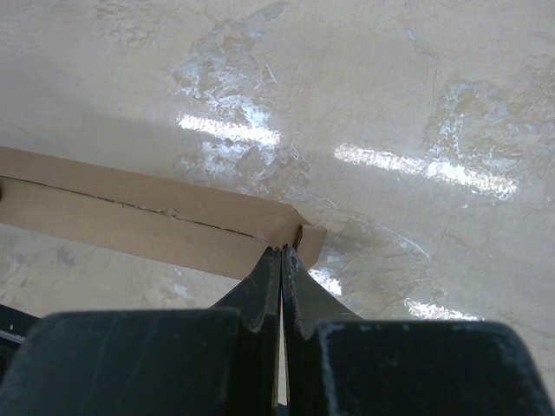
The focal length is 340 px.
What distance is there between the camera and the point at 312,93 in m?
0.282

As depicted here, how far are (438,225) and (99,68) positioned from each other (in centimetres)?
33.9

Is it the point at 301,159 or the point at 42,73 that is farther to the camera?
the point at 42,73

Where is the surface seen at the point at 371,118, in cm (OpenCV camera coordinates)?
(7.0, -7.6, 27.3)

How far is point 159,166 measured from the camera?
314 millimetres

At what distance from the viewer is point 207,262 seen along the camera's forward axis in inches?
6.40

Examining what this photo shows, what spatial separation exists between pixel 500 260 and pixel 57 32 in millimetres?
450

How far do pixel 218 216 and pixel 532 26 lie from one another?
0.268 meters

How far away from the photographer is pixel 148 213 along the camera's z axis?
0.162 meters

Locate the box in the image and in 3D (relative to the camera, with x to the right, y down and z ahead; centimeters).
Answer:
(130, 221), at (-7.5, 0.4, 16.5)

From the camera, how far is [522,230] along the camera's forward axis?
0.252 m

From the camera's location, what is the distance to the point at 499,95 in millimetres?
252

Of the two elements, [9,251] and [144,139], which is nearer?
[144,139]

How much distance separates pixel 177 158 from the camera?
1.017ft

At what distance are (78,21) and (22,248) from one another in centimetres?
23.6

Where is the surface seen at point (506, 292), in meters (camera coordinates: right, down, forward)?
(0.168, 0.060, 0.256)

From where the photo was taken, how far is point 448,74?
10.20 inches

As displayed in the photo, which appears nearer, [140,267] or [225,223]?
[225,223]
